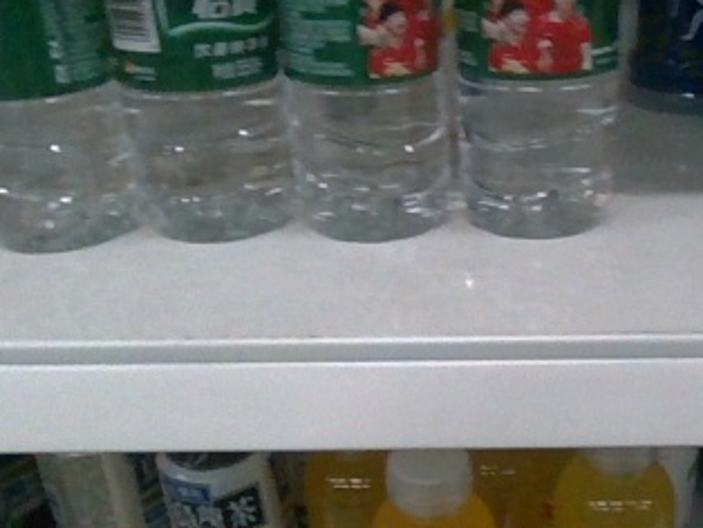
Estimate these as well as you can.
The spot at pixel (415, 370) and the spot at pixel (236, 213): how much farther off is the second one, in cm? 9.2 cm, approximately.
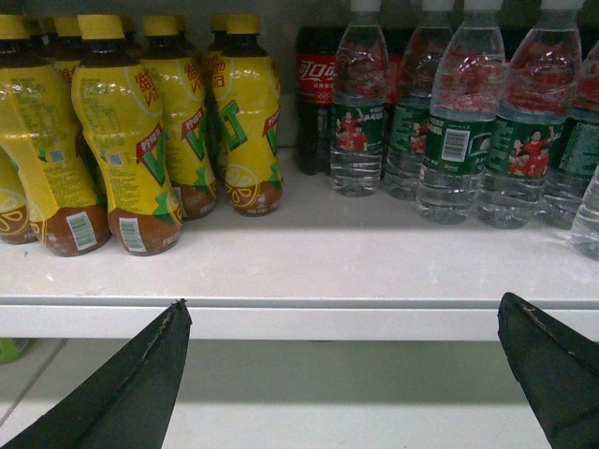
The spot at pixel (427, 296) and the spot at pixel (338, 248): how much farther off is the second one, in cm? 6.4 cm, approximately.
